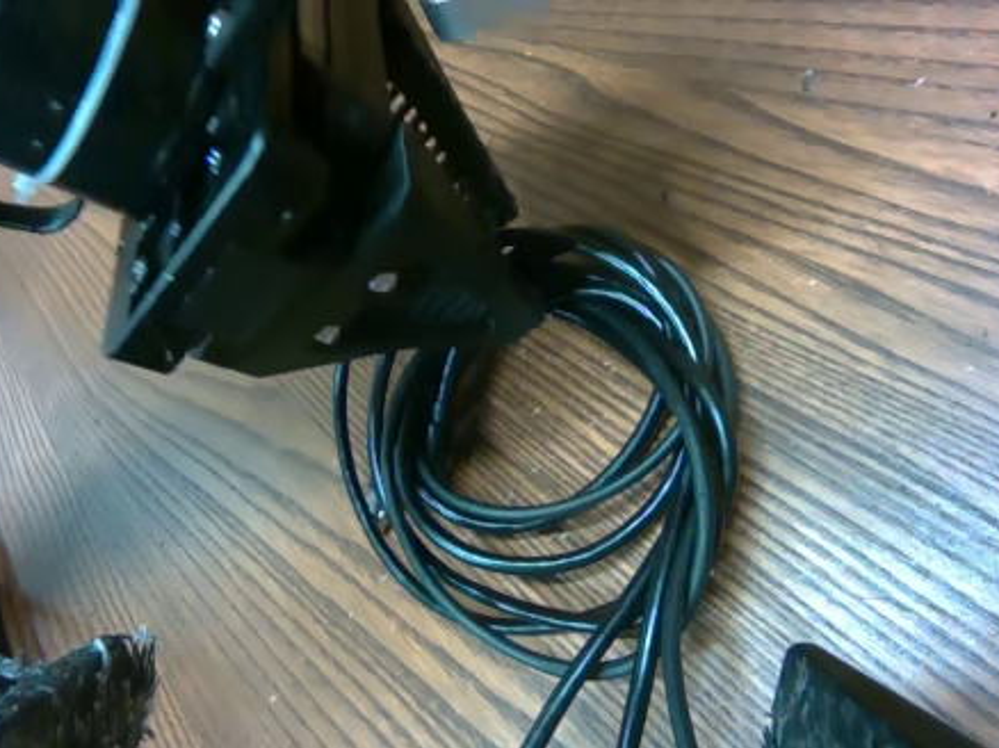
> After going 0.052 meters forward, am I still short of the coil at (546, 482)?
yes
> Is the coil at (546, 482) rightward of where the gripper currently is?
yes
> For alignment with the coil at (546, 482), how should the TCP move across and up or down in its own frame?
0.021 meters to the right / 0.039 meters down
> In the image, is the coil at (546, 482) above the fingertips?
yes
